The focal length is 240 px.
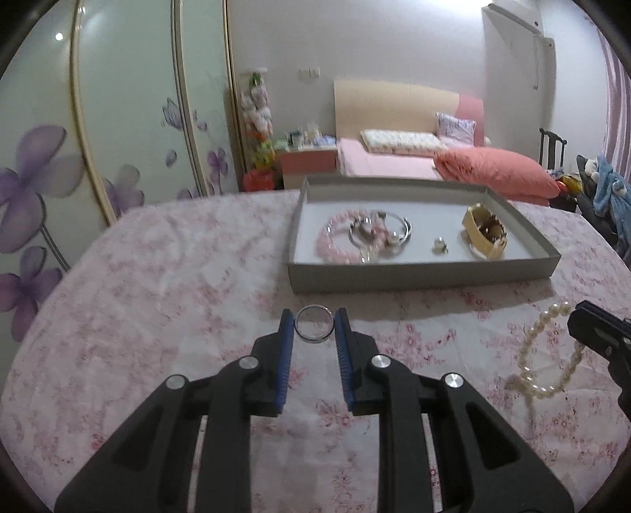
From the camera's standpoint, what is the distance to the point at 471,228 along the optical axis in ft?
0.822

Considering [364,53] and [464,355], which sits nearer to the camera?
[464,355]

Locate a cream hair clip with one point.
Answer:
(484, 231)

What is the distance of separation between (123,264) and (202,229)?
133 mm

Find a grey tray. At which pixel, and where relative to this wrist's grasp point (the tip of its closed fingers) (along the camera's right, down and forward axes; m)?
[417, 272], offset (0.087, -0.022, 0.062)

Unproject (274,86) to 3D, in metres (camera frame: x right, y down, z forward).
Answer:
(-0.347, -1.472, 1.695)

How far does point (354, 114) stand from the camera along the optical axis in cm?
178.2

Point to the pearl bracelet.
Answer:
(547,351)

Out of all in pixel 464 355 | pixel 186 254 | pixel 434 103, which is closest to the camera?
pixel 464 355

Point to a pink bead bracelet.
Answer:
(342,241)

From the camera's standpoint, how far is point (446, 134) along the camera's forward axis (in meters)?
1.696

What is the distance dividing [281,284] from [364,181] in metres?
0.217

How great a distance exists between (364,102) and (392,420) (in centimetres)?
217.8

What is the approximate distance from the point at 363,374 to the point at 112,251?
1.366 ft

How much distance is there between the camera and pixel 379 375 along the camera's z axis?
0.072 m

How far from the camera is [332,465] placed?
103 millimetres

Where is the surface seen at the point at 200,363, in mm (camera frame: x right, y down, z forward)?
(-88, 82, 160)

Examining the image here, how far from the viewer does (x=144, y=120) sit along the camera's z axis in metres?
0.792

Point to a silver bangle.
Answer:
[394, 233]

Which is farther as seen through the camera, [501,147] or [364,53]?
[501,147]

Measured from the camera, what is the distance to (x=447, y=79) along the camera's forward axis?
1.518 metres

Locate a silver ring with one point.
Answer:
(314, 324)

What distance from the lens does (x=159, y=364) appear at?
0.509 ft
